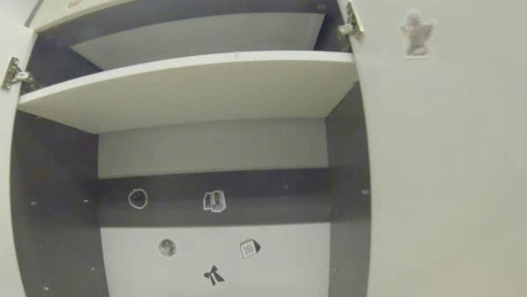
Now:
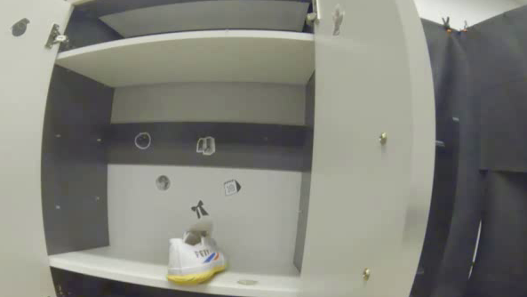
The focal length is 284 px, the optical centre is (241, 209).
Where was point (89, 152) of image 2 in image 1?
[75, 216]
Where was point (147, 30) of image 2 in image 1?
[130, 61]
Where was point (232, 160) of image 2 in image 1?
[247, 216]
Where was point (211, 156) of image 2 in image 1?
[222, 212]
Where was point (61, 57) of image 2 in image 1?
[25, 100]
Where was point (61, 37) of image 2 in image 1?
[23, 75]
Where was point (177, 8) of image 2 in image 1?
[164, 30]
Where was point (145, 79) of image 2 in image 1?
[133, 122]
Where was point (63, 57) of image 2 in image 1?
[28, 100]
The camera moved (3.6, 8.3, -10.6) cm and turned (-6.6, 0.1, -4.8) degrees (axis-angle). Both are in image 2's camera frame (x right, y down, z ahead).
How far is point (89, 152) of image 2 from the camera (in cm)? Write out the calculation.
Match in image 1: (75, 216)
Lens distortion: too large to triangulate
Depth by eye ≈ 58.9 cm
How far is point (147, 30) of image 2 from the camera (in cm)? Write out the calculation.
Match in image 1: (130, 61)
Lens distortion: too large to triangulate
Depth by eye ≈ 58.1 cm
